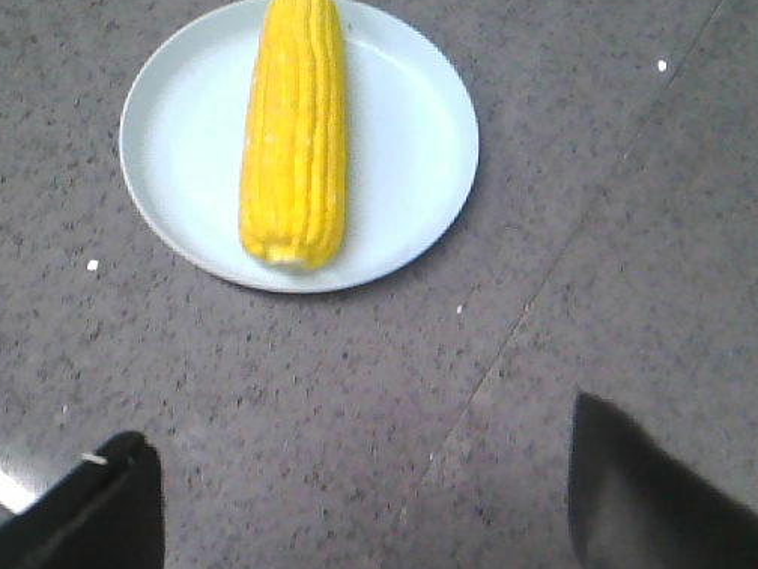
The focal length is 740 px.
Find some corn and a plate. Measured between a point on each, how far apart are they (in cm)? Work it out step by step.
Corn: at (295, 137), depth ~ 34.7 cm
Plate: at (412, 122), depth ~ 40.8 cm
Gap in the image plane ~ 6.3 cm
Depth gap = 40.8 - 34.7 = 6.1 cm
Distance = sqrt(gap in the image plane**2 + depth gap**2) = sqrt(6.3**2 + 6.1**2) = 8.8 cm
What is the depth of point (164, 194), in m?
0.378
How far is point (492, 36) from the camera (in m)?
0.441
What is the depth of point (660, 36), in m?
0.449
